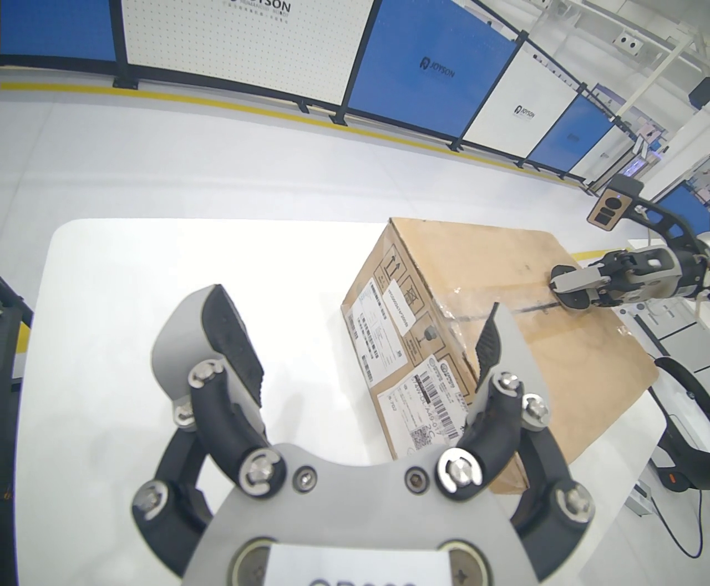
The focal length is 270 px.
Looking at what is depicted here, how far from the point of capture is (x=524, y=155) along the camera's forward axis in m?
3.582

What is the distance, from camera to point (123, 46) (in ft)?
4.616

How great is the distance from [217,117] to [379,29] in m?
1.332

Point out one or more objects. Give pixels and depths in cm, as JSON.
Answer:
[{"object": "box", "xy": [583, 360], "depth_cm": 24.8}, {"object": "tape", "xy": [465, 296], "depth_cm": 23.0}]

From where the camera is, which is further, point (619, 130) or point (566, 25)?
point (619, 130)

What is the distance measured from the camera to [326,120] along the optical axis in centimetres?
223.1

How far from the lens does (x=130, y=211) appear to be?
106.7 centimetres

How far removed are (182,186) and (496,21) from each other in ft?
9.420

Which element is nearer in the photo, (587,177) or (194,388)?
(194,388)

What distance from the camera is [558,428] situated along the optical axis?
0.188 m

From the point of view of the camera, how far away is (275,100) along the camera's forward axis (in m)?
2.046

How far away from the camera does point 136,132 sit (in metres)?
1.340

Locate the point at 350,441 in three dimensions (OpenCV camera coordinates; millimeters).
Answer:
(-12, 163, 288)

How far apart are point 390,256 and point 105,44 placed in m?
2.373

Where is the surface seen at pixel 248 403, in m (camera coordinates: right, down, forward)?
(-0.034, 0.034, 0.079)

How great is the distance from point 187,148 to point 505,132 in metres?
3.408

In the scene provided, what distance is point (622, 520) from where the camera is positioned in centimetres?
103.6

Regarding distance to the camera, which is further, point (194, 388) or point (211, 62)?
point (211, 62)
